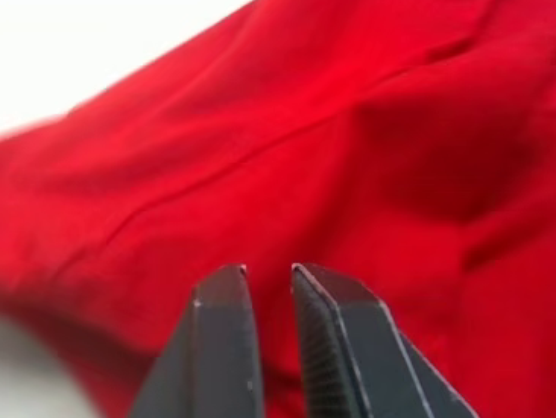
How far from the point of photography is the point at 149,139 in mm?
159

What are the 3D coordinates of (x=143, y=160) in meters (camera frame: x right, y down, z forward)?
(-0.035, -0.013, 0.153)

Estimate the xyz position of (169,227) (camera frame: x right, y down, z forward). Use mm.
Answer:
(-25, 4, 136)

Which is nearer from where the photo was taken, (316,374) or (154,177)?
(316,374)

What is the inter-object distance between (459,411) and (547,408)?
7.2 centimetres

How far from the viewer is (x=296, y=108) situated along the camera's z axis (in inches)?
6.72

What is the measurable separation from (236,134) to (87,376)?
74 millimetres

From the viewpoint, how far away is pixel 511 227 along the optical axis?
155 millimetres

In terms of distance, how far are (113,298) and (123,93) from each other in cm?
8.0

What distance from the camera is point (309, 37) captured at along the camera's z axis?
189 mm

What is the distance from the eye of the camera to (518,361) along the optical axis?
134 millimetres

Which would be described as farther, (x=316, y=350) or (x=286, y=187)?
(x=286, y=187)

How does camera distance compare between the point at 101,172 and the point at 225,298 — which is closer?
the point at 225,298

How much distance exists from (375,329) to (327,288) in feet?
0.036

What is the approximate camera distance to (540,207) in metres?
0.158

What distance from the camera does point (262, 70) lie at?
178 mm

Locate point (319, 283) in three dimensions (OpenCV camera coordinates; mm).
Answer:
(6, 11, 85)

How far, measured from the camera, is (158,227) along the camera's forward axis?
0.135 metres

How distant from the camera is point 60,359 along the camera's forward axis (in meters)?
0.135

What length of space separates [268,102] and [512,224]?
7.1 cm
